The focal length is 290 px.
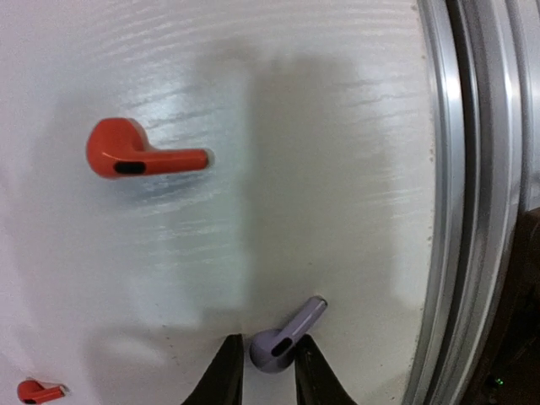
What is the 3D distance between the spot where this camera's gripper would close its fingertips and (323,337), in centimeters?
2.1

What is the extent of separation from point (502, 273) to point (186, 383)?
0.484 feet

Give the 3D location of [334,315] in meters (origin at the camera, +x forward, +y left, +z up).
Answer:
(0.095, -0.024, -0.041)

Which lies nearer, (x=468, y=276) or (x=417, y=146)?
(x=417, y=146)

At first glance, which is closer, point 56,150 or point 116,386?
point 56,150

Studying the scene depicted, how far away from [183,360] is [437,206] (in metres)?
0.110

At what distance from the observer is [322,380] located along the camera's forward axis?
0.212 ft

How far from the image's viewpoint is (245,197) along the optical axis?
81mm

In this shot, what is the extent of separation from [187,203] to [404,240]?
72 millimetres

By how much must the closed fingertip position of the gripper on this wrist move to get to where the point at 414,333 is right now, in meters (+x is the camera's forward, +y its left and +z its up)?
(0.011, -0.063, -0.005)

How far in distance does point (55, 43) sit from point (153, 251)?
0.073 m

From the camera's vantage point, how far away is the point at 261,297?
90mm

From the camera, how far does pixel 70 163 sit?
73 mm

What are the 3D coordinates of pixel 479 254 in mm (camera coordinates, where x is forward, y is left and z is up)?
(102, -94, -25)

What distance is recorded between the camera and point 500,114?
8.2cm

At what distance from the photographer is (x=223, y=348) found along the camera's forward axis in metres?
0.081

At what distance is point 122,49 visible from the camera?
0.067 meters

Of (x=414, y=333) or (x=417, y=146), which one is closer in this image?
(x=417, y=146)

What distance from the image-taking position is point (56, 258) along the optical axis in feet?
0.260

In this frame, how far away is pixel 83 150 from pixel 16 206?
37mm

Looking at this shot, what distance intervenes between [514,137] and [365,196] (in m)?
0.072

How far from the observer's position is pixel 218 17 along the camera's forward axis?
6.8 centimetres

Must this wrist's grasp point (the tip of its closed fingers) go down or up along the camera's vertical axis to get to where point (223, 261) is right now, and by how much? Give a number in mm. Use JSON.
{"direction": "up", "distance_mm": 34}

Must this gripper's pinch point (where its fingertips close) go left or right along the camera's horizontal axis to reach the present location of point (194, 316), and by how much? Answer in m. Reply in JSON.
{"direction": "left", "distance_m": 0.025}

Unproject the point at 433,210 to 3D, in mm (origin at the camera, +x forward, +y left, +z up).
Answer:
(90, -58, -4)
